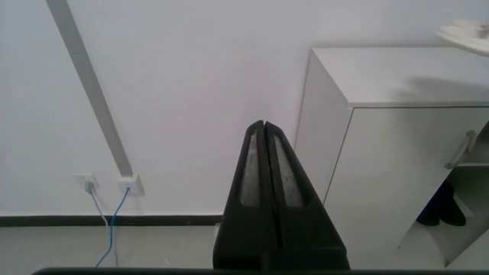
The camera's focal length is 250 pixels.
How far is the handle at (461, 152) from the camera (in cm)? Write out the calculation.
Actual size ≈ 9.2 cm
Opposite edges: (451, 168), (475, 132)
Size in the image = sqrt((475 - 451)^2 + (168 - 132)^2) = 43 px
Depth = focal length * actual size / size in the image = 250 * 9.2 / 43 = 53.5 cm
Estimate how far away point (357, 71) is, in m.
0.542
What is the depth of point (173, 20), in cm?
63.9
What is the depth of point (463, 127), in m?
0.475
